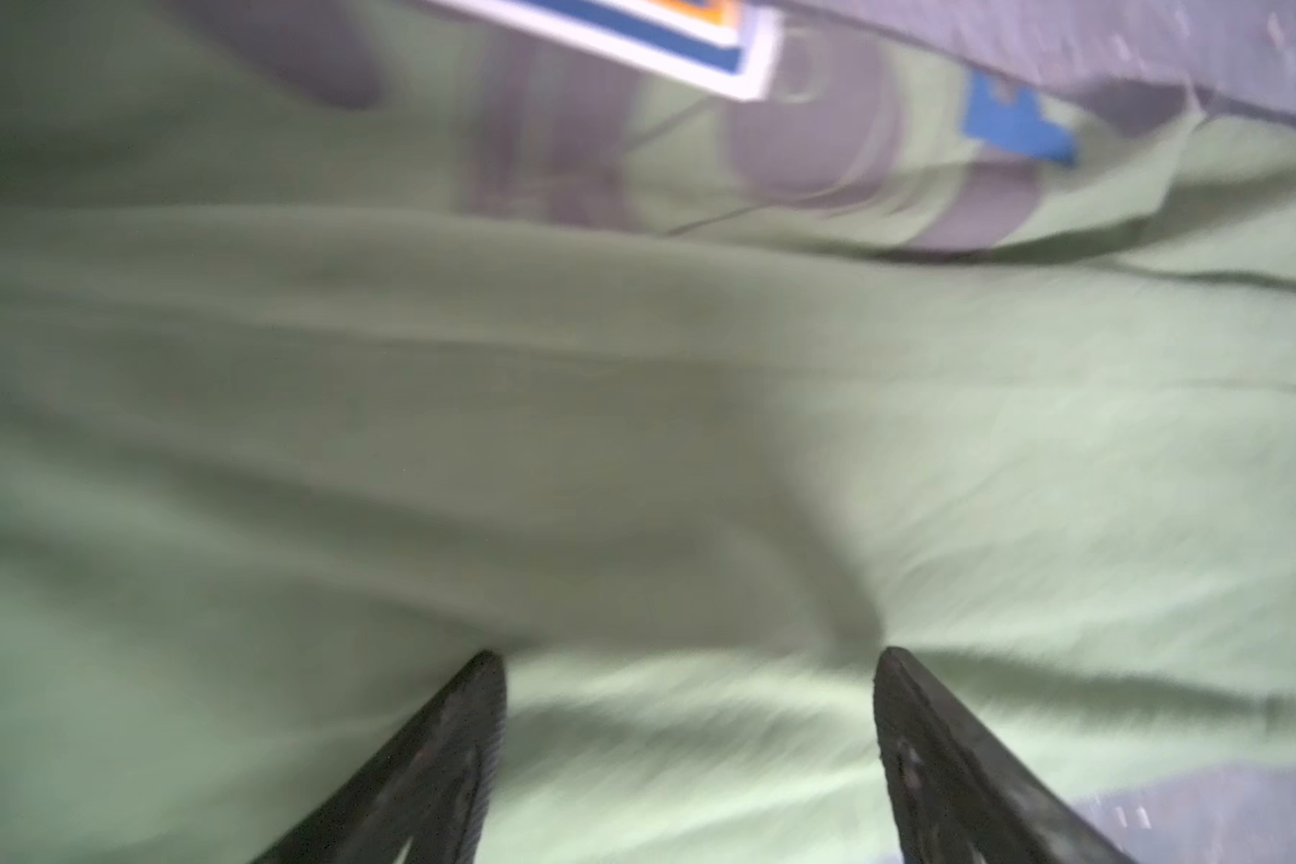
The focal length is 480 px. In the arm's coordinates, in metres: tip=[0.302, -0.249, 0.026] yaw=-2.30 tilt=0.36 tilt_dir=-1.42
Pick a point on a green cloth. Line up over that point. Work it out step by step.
Green cloth: at (381, 433)
Where the gripper would land: (677, 667)
Error right in the image ≈ -0.053 m
Error up in the image ≈ 0.048 m
Image right, in the arm's axes = (cos(yaw), sin(yaw)) = (cos(-2.30), sin(-2.30)) = (-0.666, -0.746)
Image up, in the arm's axes = (-sin(yaw), cos(yaw)) = (0.746, -0.666)
Move = error right · image right + error up · image up = -0.053 · (-0.666, -0.746) + 0.048 · (0.746, -0.666) = (0.071, 0.008) m
New position = tip + move = (0.302, -0.249) + (0.071, 0.008) = (0.373, -0.241) m
Length of the move = √(0.071² + 0.008²) = 0.071 m
Lined up already (within 0.02 m)? 0.071 ≥ 0.02, so no
